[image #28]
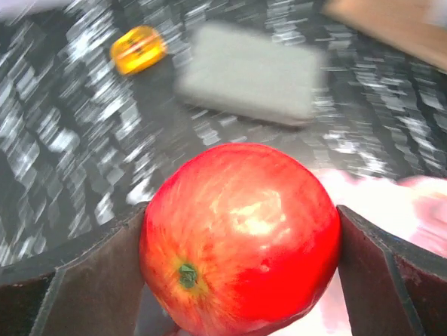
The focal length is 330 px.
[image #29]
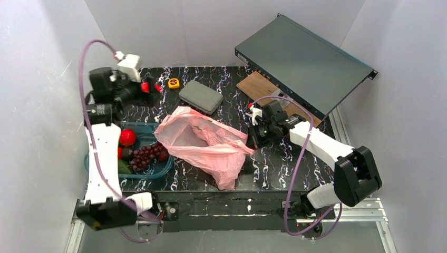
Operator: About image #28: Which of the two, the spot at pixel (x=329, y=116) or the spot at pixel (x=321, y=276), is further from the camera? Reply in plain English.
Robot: The spot at pixel (x=329, y=116) is deeper.
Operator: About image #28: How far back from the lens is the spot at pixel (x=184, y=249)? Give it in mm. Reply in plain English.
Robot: Depth: 104 mm.
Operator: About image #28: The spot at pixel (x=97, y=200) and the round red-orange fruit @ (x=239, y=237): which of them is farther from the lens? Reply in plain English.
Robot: The spot at pixel (x=97, y=200) is more distant.
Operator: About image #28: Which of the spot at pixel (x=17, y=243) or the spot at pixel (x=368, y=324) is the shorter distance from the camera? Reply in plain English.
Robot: The spot at pixel (x=368, y=324) is the nearer one.
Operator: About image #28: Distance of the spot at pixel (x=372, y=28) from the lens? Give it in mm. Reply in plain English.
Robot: Looks like 550 mm.
